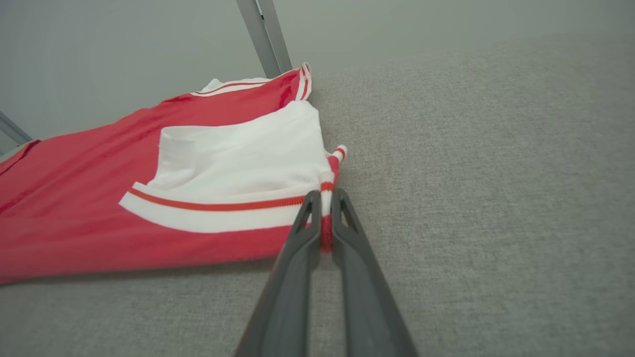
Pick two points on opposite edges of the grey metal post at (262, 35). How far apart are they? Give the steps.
Real span ≈ 7.5 cm
Endpoints: (251, 40), (280, 28)
Apparent span = sqrt((280 - 251)^2 + (40 - 28)^2) = 31 px
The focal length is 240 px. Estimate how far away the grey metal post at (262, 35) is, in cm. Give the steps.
Depth = focal length * real span / apparent span = 240 * 7.5 / 31 = 58.1 cm
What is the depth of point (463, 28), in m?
0.49
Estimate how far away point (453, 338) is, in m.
0.09
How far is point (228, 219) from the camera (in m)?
0.13
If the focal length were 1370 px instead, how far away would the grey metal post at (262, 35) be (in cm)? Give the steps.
Depth = focal length * real span / apparent span = 1370 * 7.5 / 31 = 331.5 cm
